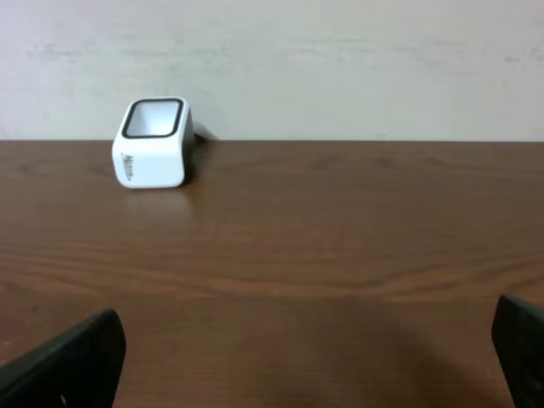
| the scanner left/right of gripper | Left |
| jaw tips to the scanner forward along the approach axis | 367mm |
